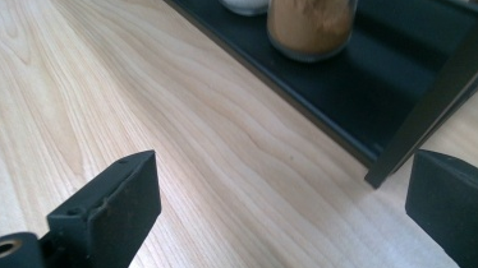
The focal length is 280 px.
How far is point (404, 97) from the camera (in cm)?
20.2
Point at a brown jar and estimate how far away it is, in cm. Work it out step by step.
Position in the image: (313, 19)
Endpoints: (267, 25), (352, 25)
Size in the image = 352 - 267 = 85 px
True size ≈ 6.3 cm
Distance = focal length * true size / size in the image = 280 * 6.3 / 85 = 20.8 cm
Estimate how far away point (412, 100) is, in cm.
20.1
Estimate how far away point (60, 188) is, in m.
0.178
